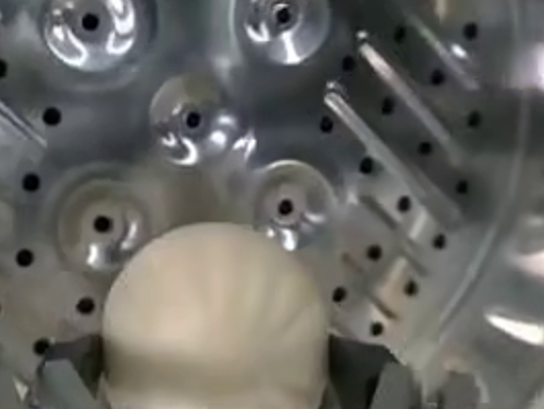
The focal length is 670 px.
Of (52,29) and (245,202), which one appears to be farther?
(245,202)

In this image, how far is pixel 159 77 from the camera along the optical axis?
235 millimetres

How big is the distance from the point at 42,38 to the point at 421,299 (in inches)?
6.84

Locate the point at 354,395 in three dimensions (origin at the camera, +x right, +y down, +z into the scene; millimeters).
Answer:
(22, 54, 196)

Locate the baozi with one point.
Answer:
(212, 321)

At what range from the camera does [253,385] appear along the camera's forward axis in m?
0.22

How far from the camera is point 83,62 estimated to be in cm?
22.8

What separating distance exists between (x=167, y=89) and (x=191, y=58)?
14 millimetres

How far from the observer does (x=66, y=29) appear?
22.3 cm

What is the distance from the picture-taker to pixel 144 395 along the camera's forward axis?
0.700 feet

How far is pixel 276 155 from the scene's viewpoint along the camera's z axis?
9.92 inches

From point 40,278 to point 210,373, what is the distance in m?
0.08

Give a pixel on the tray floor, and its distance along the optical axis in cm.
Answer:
(138,38), 23.0 cm

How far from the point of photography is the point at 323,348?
0.23 m

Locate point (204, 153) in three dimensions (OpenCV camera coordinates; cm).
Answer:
(-2.6, -1.9, 24.5)

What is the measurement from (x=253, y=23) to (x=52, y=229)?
10.8 centimetres

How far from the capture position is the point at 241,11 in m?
0.23
